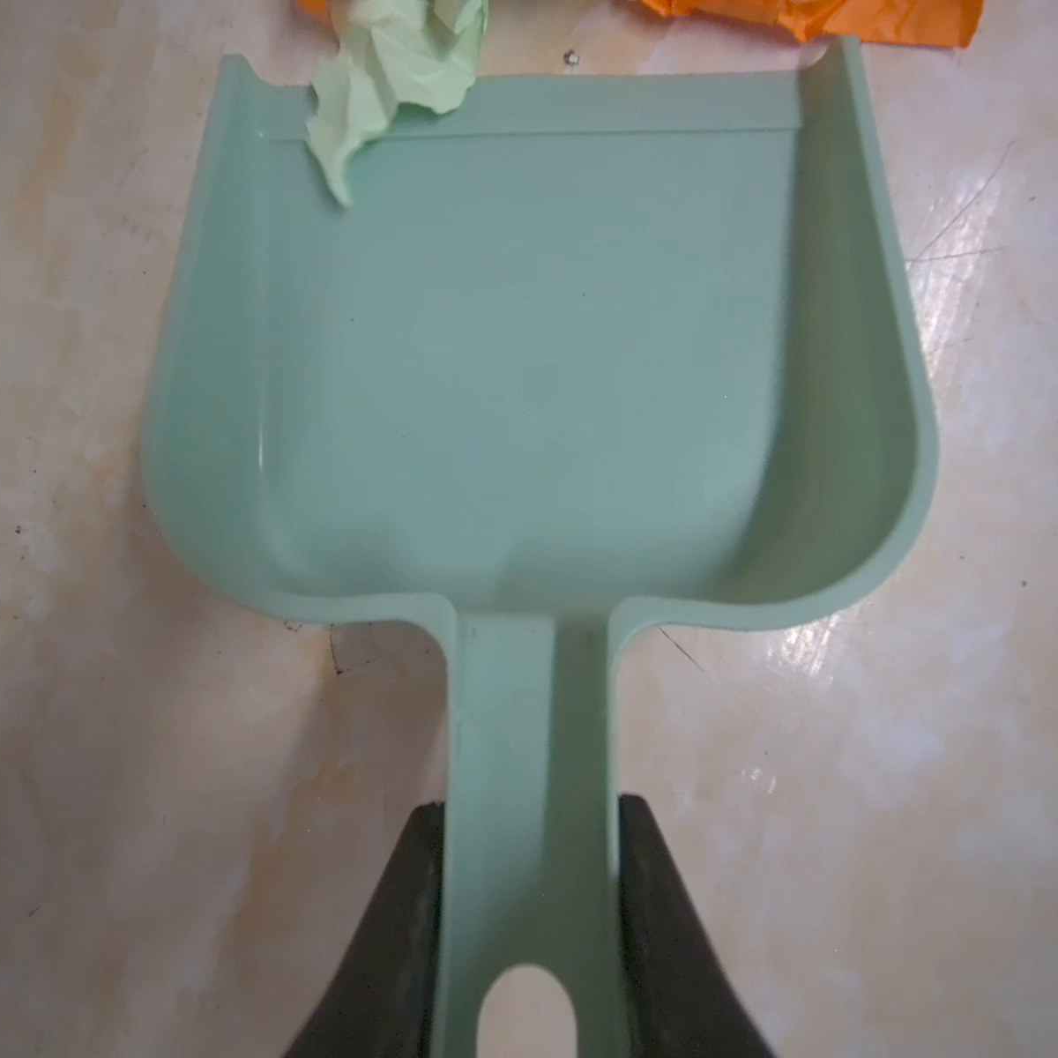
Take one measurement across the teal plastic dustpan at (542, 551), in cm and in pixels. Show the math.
True size: about 16.8 cm
Opposite edges: (528, 78), (555, 975)
Size in pixels = sqrt((555 - 528)^2 + (975 - 78)^2) = 897 px
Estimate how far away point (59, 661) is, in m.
0.150
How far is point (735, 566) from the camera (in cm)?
12.8
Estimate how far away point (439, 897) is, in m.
0.079
